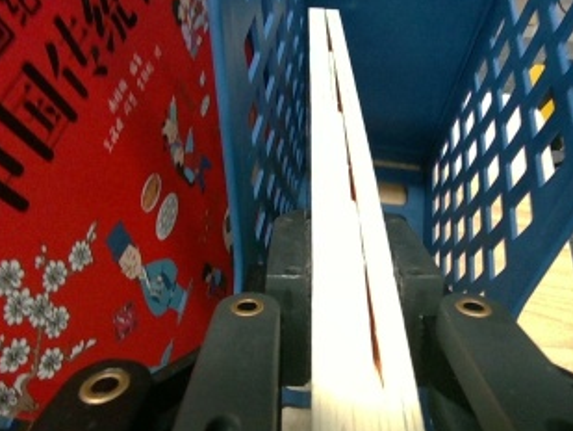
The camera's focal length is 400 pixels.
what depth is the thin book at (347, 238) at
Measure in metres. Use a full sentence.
From where the picture was taken, the thin book at (347, 238) is about 0.083 metres away.
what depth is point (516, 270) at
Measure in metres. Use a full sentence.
From where the picture was taken, point (516, 270) is about 0.113 metres away.
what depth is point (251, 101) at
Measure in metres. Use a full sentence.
From where the picture was taken, point (251, 101) is about 0.109 metres away.
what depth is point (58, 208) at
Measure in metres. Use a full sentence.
From where the picture was taken, point (58, 208) is about 0.097 metres away.
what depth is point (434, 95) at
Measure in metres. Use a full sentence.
From where the picture was taken, point (434, 95) is about 0.218 metres away.
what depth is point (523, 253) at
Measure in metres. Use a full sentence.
From where the picture was taken, point (523, 253) is about 0.111 metres away.
